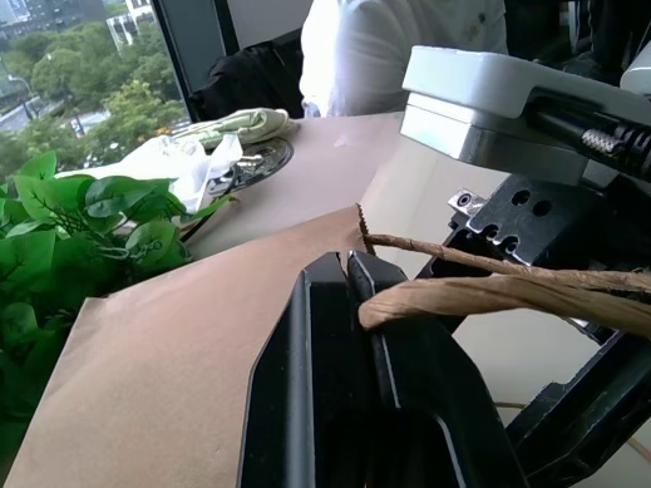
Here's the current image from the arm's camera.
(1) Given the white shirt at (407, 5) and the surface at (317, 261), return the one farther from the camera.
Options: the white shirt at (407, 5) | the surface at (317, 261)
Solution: the white shirt at (407, 5)
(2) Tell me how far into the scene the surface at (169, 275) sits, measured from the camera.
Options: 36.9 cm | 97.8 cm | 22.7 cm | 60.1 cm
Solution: 22.7 cm
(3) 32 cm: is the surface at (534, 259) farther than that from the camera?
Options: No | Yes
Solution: No
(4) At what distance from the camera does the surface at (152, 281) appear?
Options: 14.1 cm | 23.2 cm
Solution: 23.2 cm
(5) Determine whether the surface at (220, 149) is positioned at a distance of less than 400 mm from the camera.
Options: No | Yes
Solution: No
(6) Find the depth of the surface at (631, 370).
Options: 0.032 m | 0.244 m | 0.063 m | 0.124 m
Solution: 0.124 m
